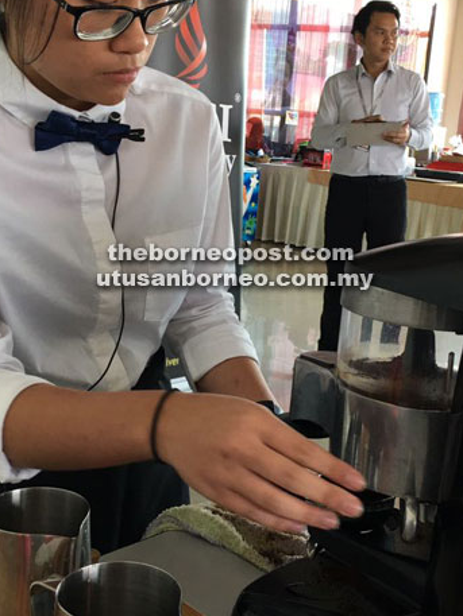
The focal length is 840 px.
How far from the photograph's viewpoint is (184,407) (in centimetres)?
64

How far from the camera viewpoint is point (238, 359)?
3.56ft

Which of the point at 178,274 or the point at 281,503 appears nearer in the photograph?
the point at 281,503

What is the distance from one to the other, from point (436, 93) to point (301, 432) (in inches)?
344

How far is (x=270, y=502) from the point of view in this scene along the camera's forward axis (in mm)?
579

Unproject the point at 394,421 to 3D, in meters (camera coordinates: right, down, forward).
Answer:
(0.11, 0.08, 0.59)

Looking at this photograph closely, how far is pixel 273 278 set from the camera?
5932mm

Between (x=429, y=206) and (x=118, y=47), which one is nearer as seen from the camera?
(x=118, y=47)

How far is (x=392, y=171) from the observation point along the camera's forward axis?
4272 millimetres

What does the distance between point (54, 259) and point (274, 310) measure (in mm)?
3947

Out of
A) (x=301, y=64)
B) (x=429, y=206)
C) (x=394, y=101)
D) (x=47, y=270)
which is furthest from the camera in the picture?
(x=301, y=64)

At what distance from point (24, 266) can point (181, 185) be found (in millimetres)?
260

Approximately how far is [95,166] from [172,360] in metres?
2.42

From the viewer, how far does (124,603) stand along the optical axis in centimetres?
58

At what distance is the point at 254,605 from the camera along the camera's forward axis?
673 millimetres

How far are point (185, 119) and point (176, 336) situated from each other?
30 centimetres

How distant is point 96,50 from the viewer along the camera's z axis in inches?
33.9

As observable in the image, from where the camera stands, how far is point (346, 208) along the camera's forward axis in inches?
170

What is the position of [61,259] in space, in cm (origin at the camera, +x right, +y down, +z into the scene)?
(-21, -6, 103)

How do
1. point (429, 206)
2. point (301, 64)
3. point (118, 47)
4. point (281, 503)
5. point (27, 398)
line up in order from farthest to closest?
point (301, 64), point (429, 206), point (118, 47), point (27, 398), point (281, 503)

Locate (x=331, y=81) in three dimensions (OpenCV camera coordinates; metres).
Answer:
(0.54, -1.22, 4.50)

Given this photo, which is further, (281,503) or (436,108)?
(436,108)

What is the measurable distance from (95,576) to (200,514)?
11.9 inches
